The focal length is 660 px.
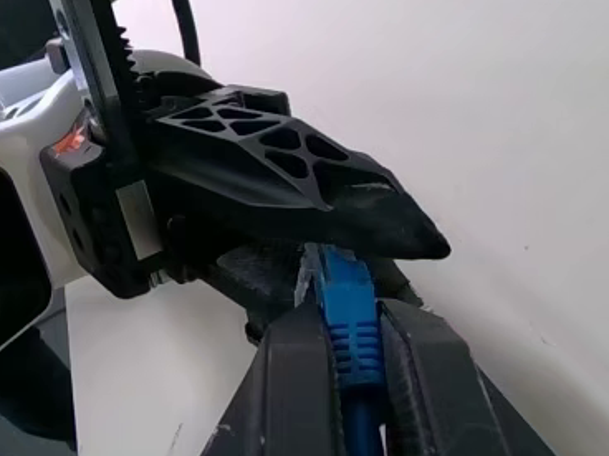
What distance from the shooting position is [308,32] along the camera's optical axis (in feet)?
1.35

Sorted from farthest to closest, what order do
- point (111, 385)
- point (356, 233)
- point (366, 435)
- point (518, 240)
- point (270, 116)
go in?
point (111, 385) > point (518, 240) > point (270, 116) > point (356, 233) > point (366, 435)

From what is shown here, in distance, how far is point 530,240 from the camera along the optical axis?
0.691ft

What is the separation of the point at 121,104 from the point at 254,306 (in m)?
0.06

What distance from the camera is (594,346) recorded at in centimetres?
17.7

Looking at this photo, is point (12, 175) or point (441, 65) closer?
point (12, 175)

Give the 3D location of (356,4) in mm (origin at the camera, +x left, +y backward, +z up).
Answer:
(-32, -408, 137)

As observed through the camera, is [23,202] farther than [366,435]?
Yes

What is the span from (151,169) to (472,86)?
6.90 inches

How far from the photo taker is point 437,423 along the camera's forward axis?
6.5 cm

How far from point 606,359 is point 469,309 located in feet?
0.14

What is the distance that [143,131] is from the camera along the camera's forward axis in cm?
15.3

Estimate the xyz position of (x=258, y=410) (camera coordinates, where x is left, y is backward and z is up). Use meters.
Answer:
(0.005, -0.068, -0.019)

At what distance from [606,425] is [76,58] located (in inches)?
6.04

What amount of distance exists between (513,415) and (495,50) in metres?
0.25

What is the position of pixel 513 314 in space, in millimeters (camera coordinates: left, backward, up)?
(-62, -195, -26)

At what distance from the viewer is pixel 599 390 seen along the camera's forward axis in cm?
16.8

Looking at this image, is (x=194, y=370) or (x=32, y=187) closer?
(x=32, y=187)

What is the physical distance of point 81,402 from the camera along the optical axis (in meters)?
0.27

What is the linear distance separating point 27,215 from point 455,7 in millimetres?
250

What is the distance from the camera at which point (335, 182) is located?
125 millimetres

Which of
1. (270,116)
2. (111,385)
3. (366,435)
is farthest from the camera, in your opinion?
(111,385)

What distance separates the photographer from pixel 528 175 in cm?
23.0
